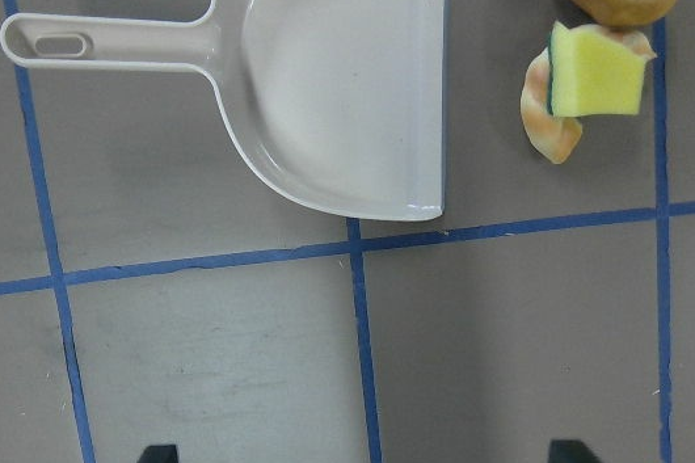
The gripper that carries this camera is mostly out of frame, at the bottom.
Does reaching the dustpan mean moving the hand left or right? left
What forward advance puts the fingertips level with the dustpan in cm? 33.4 cm
